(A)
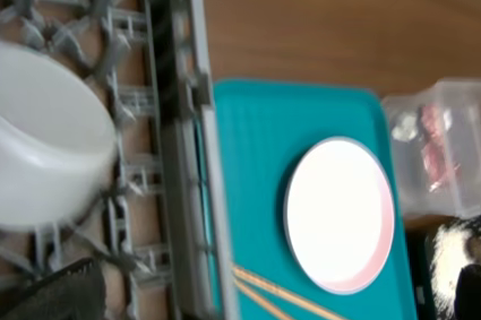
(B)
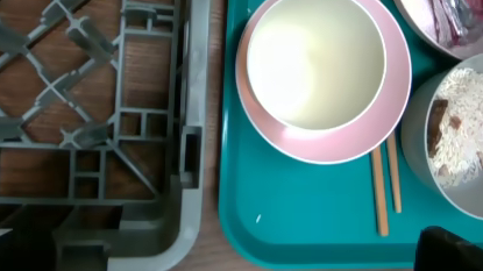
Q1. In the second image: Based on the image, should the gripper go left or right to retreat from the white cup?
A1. left

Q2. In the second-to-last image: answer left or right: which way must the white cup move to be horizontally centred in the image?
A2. right

